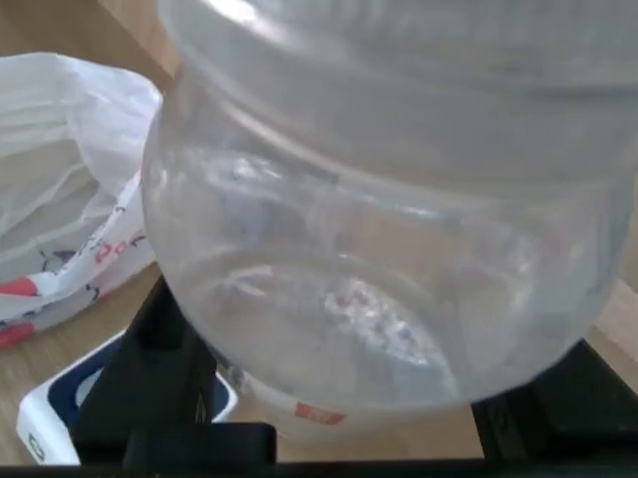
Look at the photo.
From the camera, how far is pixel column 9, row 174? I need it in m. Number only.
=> 0.387
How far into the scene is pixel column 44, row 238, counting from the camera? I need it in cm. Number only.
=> 37.7
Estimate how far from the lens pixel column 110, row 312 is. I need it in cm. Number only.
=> 36.6
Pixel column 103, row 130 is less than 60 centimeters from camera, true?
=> yes
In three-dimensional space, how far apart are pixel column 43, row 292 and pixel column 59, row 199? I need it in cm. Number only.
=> 16.5
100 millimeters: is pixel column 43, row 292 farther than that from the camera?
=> yes
